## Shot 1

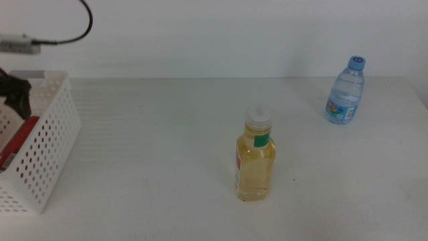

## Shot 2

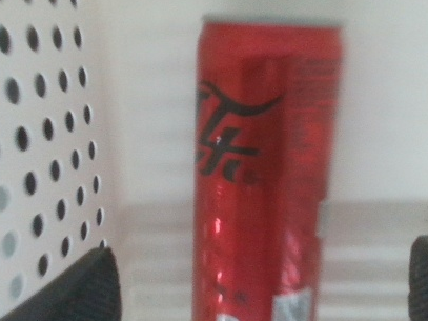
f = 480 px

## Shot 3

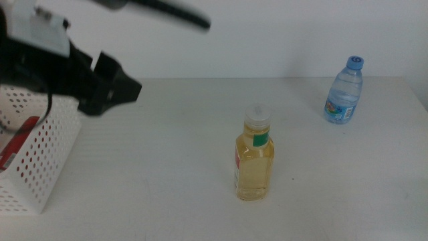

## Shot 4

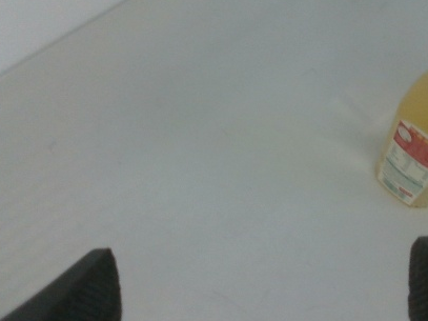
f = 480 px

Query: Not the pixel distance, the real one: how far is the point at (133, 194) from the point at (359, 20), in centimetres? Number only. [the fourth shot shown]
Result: 30.4
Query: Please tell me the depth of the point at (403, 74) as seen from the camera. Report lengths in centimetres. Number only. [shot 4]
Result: 47.2
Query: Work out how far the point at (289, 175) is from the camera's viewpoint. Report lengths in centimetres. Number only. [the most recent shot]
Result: 44.7
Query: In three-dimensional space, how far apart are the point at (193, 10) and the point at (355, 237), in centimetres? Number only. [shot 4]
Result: 32.4
